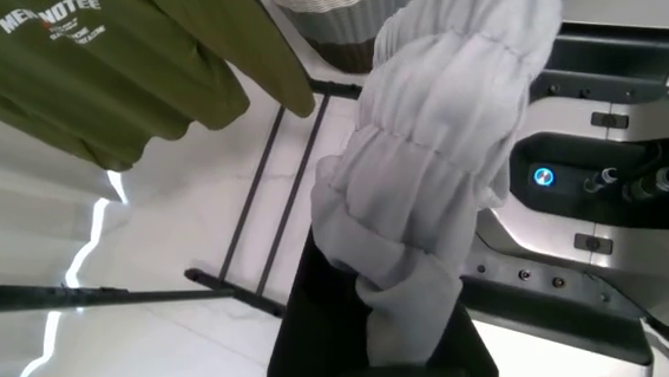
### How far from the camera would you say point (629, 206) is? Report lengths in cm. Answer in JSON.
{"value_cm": 31.5}

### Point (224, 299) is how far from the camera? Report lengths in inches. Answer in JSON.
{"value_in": 47.1}

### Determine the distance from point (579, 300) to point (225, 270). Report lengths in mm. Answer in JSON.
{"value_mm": 1086}

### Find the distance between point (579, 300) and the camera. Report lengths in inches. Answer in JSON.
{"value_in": 11.9}

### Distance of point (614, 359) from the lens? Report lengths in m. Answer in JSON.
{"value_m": 0.267}

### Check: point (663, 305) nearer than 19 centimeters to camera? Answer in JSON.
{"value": false}

